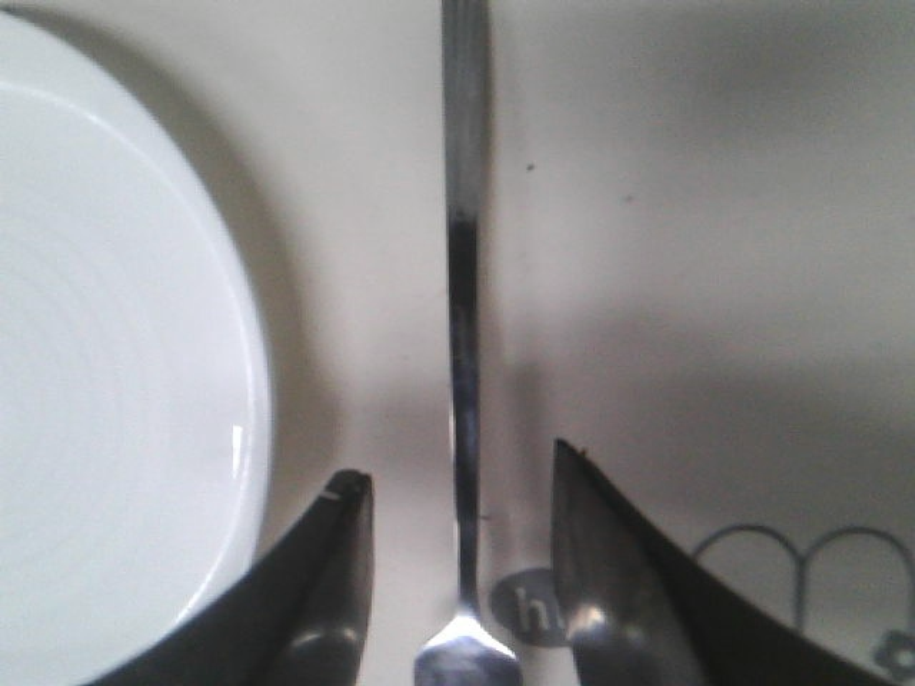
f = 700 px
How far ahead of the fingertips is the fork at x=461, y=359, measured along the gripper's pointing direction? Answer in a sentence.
In the gripper's forward direction, the gap from the tips to the fork at x=461, y=359 measures 4.7 centimeters.

